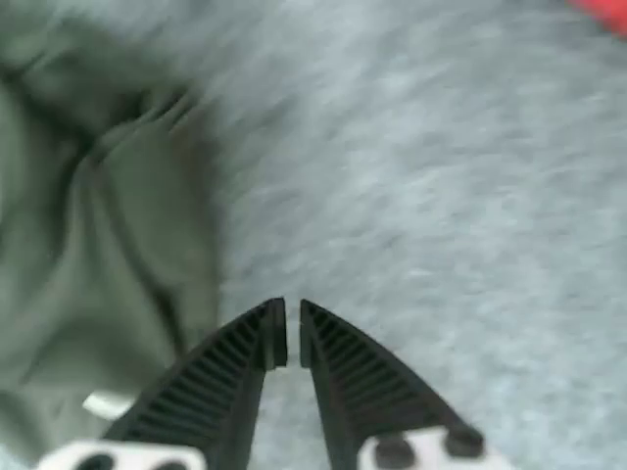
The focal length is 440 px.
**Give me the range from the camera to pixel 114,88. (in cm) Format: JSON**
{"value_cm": 16.5}

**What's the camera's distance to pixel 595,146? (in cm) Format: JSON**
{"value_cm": 15.2}

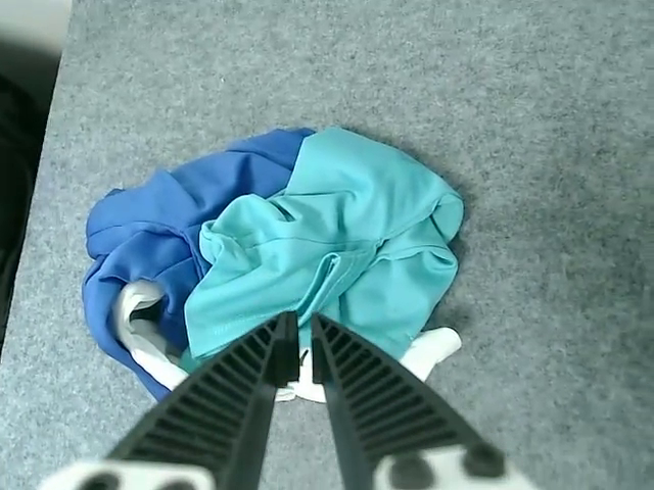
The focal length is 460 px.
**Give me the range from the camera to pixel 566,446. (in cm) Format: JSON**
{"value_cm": 27.7}

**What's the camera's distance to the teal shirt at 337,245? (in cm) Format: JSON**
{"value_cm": 28.3}

